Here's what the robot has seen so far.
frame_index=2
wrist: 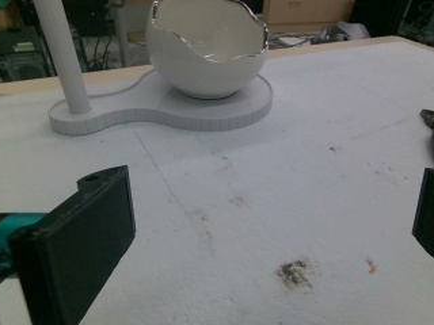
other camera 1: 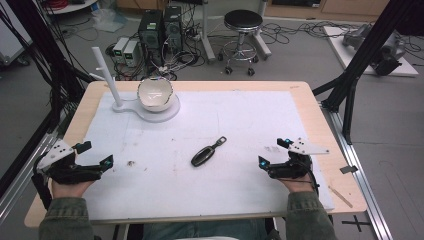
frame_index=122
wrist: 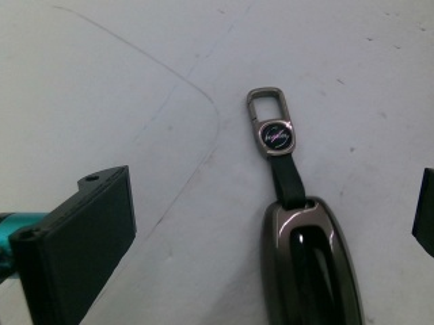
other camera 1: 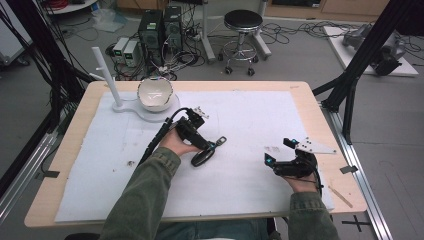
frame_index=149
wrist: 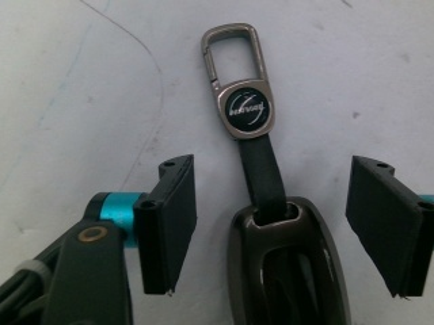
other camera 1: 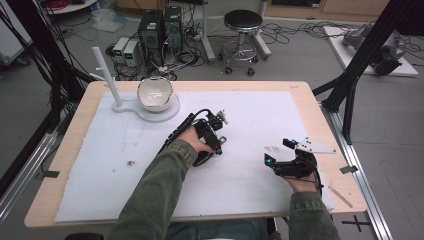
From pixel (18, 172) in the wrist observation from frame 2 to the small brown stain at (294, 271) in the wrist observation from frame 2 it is 0.23 meters.
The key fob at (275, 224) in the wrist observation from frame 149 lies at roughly 0.10 meters from the camera.
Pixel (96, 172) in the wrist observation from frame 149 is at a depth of 0.11 meters.
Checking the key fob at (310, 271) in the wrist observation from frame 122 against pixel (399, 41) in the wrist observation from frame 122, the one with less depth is the key fob at (310, 271) in the wrist observation from frame 122.
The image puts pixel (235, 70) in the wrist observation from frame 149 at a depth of 0.11 meters.
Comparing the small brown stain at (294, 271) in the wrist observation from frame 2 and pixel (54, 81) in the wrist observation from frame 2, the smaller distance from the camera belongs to the small brown stain at (294, 271) in the wrist observation from frame 2.
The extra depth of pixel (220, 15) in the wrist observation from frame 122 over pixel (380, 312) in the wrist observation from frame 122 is 0.06 meters.
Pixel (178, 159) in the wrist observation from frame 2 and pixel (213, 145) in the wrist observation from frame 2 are 0.04 meters apart.
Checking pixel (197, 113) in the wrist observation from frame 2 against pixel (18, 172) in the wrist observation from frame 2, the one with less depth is pixel (18, 172) in the wrist observation from frame 2.
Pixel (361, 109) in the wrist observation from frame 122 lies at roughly 0.17 meters from the camera.
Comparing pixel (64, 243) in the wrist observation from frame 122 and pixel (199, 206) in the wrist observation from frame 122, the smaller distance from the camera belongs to pixel (64, 243) in the wrist observation from frame 122.
